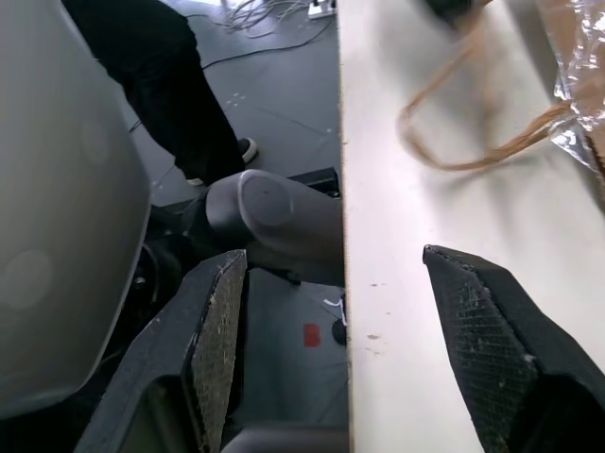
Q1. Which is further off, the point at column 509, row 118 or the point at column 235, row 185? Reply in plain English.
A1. The point at column 235, row 185 is further away.

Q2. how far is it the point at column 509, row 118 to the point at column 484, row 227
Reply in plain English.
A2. Roughly 6.6 cm in a straight line.

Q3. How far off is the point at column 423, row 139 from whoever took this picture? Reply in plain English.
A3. Close to 20.5 cm.

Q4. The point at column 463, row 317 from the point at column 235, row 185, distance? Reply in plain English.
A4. Around 29.1 cm, point to point.

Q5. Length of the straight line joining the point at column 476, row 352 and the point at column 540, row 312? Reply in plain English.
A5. Estimated: 1.5 cm.

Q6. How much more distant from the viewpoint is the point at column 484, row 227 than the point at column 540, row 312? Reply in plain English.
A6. The point at column 484, row 227 sits 10.6 cm further back.

